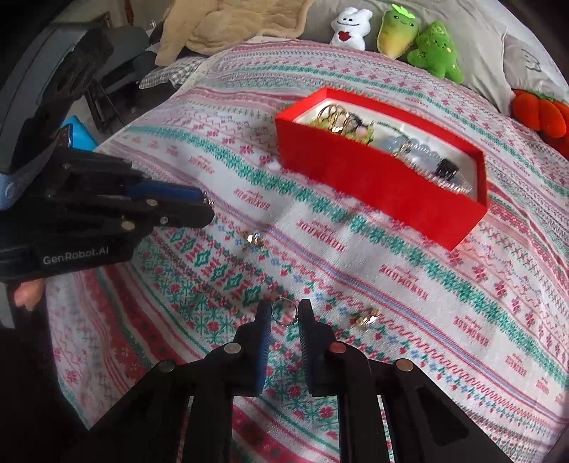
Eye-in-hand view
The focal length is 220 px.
Input: How do the point at (239, 408) and the point at (431, 245) compare, which is closer to the camera?
[a] the point at (431, 245)
[b] the point at (239, 408)
Output: b
Input: Of the point at (319, 124) and the point at (337, 143), which sits deeper in the scene?
[a] the point at (337, 143)
[b] the point at (319, 124)
Output: b
Input: Need to know the nearer one: the point at (417, 169) or the point at (302, 230).
[a] the point at (417, 169)
[b] the point at (302, 230)
Output: a
Input: How much distance separates the camera from the point at (439, 302)?
[a] 4.9 inches
[b] 1.4 inches
[c] 2.6 inches
Output: a
